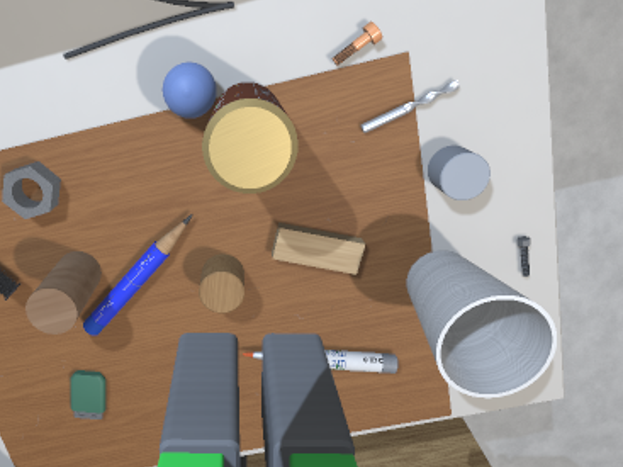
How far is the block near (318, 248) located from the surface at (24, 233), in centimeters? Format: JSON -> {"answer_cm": 24.8}
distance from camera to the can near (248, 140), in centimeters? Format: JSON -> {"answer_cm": 28.9}
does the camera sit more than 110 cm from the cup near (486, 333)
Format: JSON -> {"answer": false}
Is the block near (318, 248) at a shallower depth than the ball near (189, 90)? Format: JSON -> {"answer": false}
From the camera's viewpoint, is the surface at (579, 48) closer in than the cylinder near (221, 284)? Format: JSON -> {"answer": false}
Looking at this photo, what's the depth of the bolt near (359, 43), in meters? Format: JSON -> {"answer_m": 0.399}
